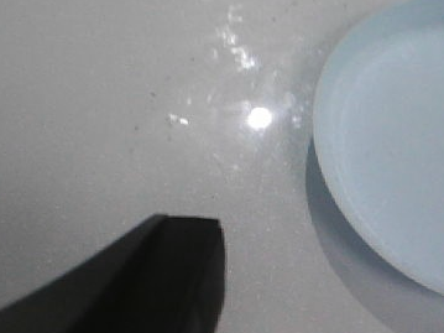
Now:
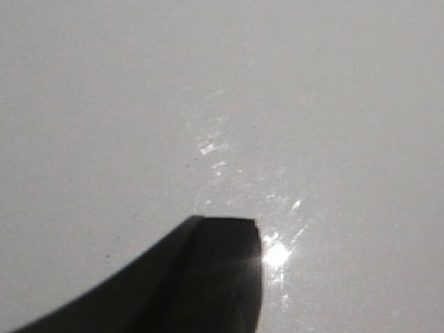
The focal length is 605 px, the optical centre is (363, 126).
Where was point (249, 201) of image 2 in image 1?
[324, 84]
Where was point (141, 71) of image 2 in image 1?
out of view
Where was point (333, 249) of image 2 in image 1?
[403, 169]
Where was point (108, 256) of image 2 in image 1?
[157, 92]
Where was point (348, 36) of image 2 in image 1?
out of view
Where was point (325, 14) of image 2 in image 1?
out of view
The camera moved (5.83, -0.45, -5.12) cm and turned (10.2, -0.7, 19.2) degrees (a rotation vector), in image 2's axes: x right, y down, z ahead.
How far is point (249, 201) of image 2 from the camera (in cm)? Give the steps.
In image 1: (324, 84)
Lens distortion: small
With the camera's turn undone = (324, 84) rotated by (-10.2, 0.7, -19.2) degrees = (337, 204)
Parallax in x = 337 - 249 = 88 px
Pixels from centre = 337 - 363 = -26 px
Depth = (focal length * move right - pixels from centre * move ahead) / parallax = (605 * 5.83 - (-26) * (-5.12)) / 88 = (3527.15 - 133.12) / 88 = 3394.03 / 88 = 38.6 cm
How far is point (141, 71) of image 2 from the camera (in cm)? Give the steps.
In image 1: out of view, so can't triangulate
Estimated depth ~ 46.7 cm
